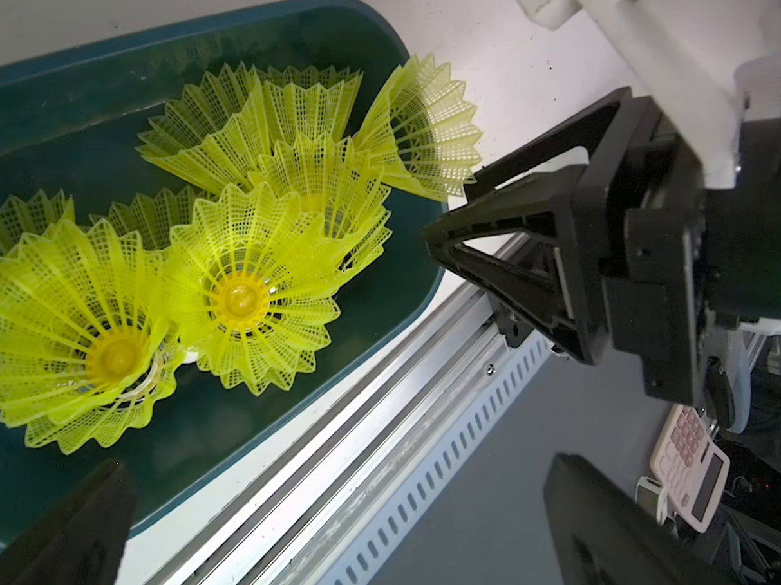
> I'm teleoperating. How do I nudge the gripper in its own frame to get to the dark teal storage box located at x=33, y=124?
left: 13.3 cm, up: 4.4 cm, forward: 12.2 cm
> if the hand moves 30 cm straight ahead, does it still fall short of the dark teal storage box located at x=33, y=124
nope
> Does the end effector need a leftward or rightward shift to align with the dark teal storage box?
left
